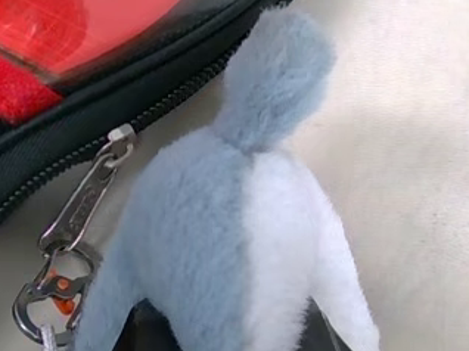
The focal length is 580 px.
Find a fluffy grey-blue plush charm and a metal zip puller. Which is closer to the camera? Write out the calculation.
Fluffy grey-blue plush charm: at (242, 251), depth ≈ 6.9 cm
Metal zip puller: at (83, 208), depth ≈ 11.8 cm
Compare the depths: 6.9 < 11.8
Closer: fluffy grey-blue plush charm
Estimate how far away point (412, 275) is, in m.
0.114
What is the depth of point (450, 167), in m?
0.118
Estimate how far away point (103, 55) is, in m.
0.111
